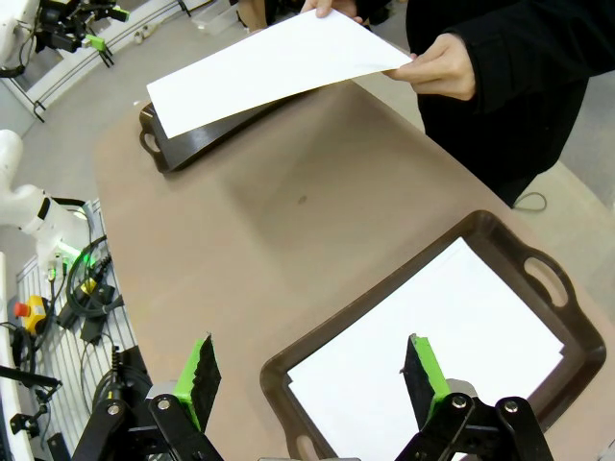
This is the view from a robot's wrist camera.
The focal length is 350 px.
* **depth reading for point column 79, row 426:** 60.1 centimeters
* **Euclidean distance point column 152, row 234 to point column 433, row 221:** 48.7 centimeters
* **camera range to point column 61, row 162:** 255.2 centimeters
